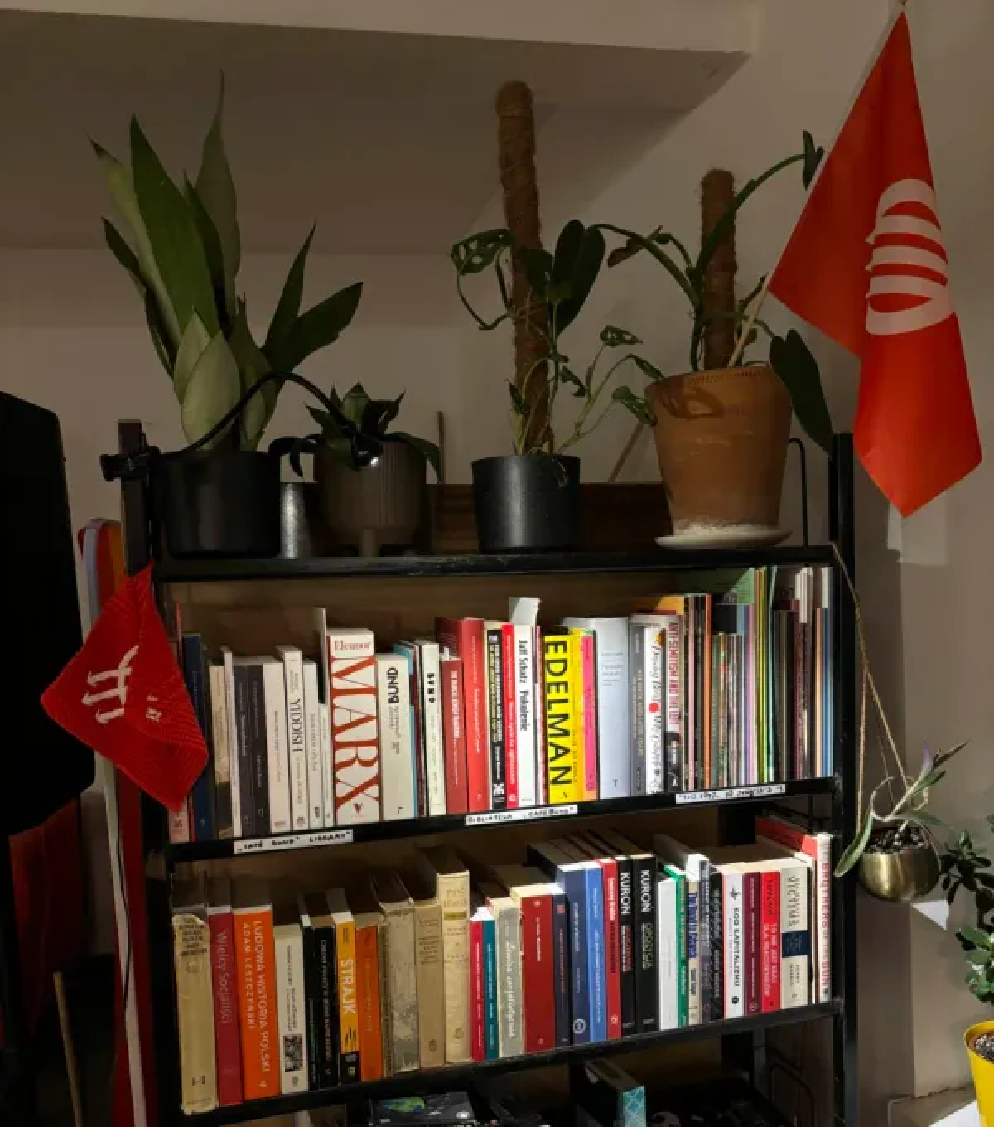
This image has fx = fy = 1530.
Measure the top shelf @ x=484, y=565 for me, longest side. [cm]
roughly 76.7 centimeters

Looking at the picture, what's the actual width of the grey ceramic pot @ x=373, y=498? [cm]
roughly 12.0 centimeters

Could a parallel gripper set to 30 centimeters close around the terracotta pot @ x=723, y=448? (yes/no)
yes

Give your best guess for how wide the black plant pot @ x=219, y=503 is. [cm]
roughly 13.3 centimeters

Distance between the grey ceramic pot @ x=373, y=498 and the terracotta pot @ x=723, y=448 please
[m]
roughly 0.416 meters

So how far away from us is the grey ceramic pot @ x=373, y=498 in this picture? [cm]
roughly 173.9 centimeters

